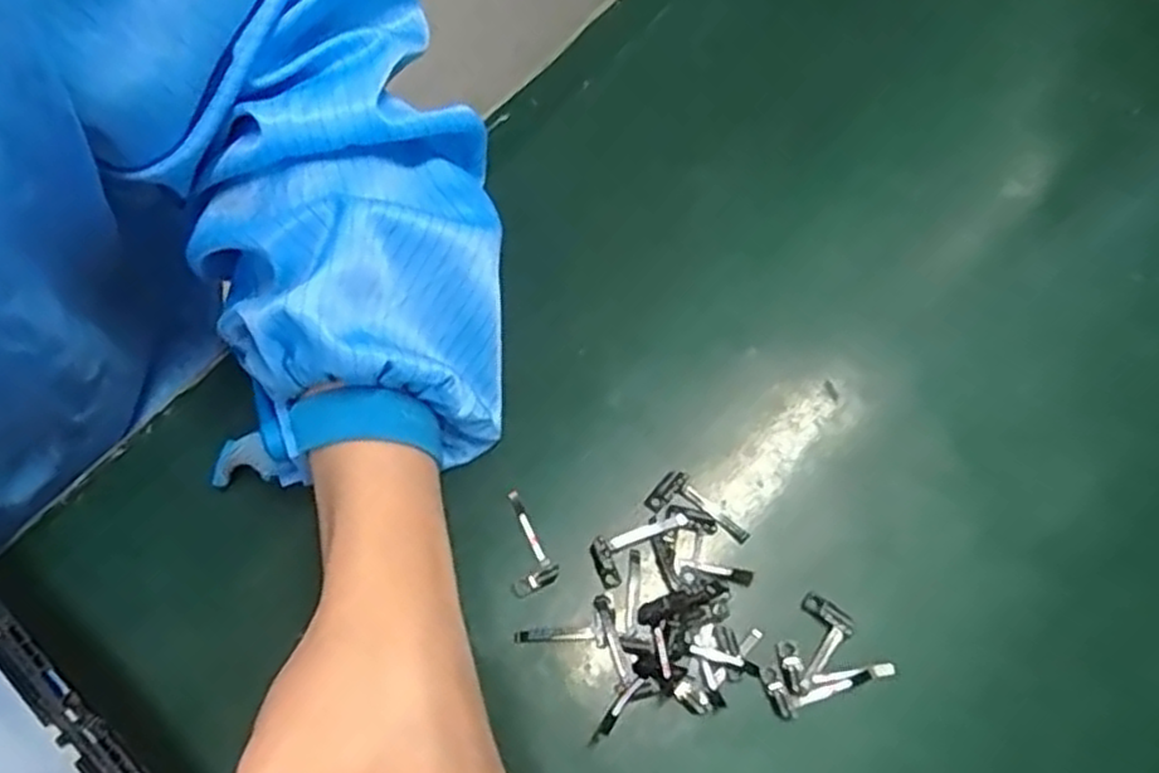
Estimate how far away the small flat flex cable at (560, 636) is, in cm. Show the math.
Edge pixels: (513, 636), (595, 634)
Actual size ≈ 2.9 cm
Size in the image = √((595 − 513)² + (636 − 634)²) = 82 px
Focal length ≈ 810 px
Distance from the camera = focal length × actual size / size in the image = 810 × 2.9 / 82 = 28.6 cm
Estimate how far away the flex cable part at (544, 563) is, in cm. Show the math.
Edge pixels: (514, 490), (520, 597)
Actual size ≈ 4.0 cm
Size in the image = √((520 − 514)² + (597 − 490)²) = 107 px
Distance from the camera = focal length × actual size / size in the image = 810 × 4.0 / 107 = 30.3 cm
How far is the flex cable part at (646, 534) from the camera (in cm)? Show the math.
Edge pixels: (599, 577), (707, 515)
Actual size ≈ 4.6 cm
Size in the image = √((707 − 599)² + (577 − 515)²) = 125 px
Distance from the camera = focal length × actual size / size in the image = 810 × 4.6 / 125 = 29.8 cm
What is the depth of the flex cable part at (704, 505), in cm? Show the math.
Edge pixels: (667, 472), (744, 543)
Actual size ≈ 3.9 cm
Size in the image = √((744 − 667)² + (543 − 472)²) = 105 px
Distance from the camera = focal length × actual size / size in the image = 810 × 3.9 / 105 = 30.1 cm
